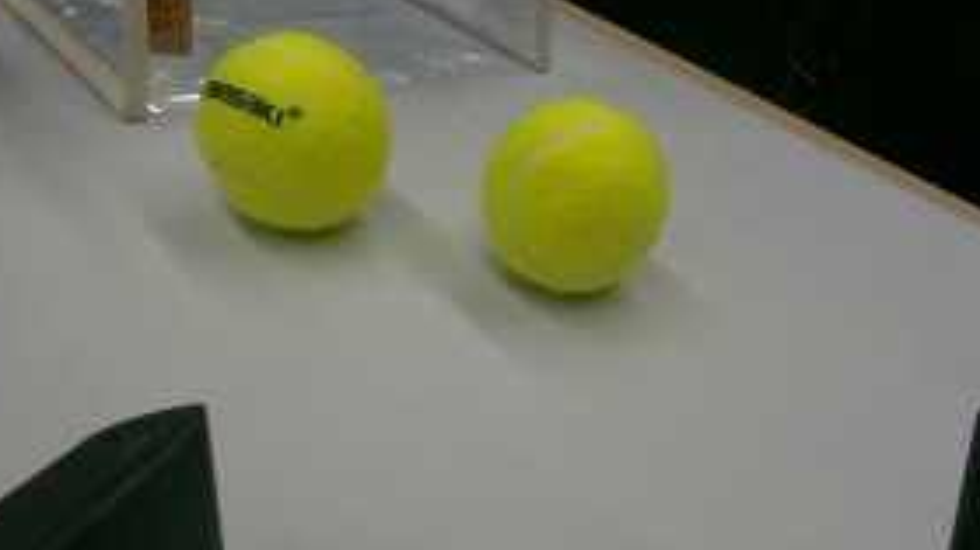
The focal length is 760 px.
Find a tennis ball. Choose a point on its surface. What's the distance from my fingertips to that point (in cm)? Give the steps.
Where the fingertips would meet: pixel (580, 429), depth ≈ 11.2 cm
Tennis ball: pixel (292, 110), depth ≈ 23.9 cm
Ahead = object depth − fingertip depth = 23.9 − 11.2 = 12.7 cm
Right of the fingertips ≈ -8.0 cm
Down from the fingertips ≈ -9.3 cm
Distance = √(ahead² + right² + down²) = √(12.7² + (-8.0)² + (-9.3)²) = 17.7 cm
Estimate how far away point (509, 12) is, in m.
0.55
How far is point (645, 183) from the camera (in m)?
0.25
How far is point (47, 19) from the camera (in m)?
0.37
